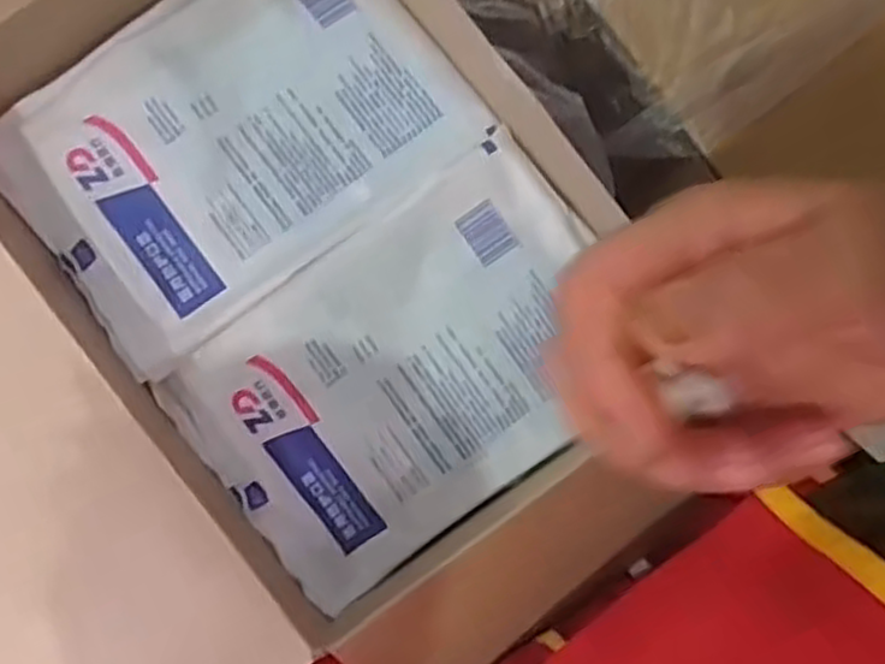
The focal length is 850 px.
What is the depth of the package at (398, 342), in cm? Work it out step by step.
Endpoints: (237, 498), (591, 237)
Actual size ≈ 19.2 cm
Size in the image = √((591 - 237)² + (498 - 237)²) = 440 px
Distance from the camera = focal length · actual size / size in the image = 850 · 19.2 / 440 = 37.1 cm
